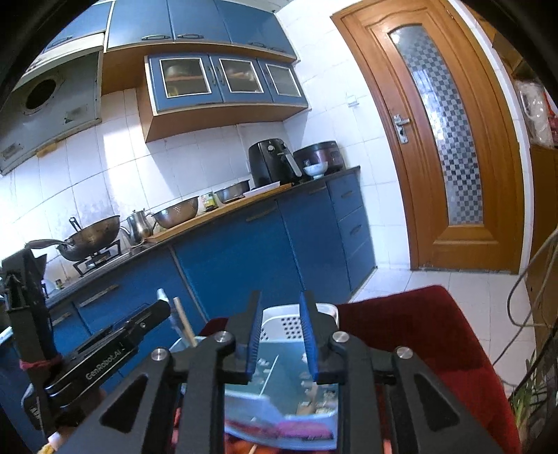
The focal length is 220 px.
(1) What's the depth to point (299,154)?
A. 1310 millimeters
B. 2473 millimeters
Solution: A
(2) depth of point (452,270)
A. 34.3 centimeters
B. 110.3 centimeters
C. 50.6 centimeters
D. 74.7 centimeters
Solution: B
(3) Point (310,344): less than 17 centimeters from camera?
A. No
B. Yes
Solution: B
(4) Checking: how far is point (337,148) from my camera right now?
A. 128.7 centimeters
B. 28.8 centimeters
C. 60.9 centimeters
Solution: A
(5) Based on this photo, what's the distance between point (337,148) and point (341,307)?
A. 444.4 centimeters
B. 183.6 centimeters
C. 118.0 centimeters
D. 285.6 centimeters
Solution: C
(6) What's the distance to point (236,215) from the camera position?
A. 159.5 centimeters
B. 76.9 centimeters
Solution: B
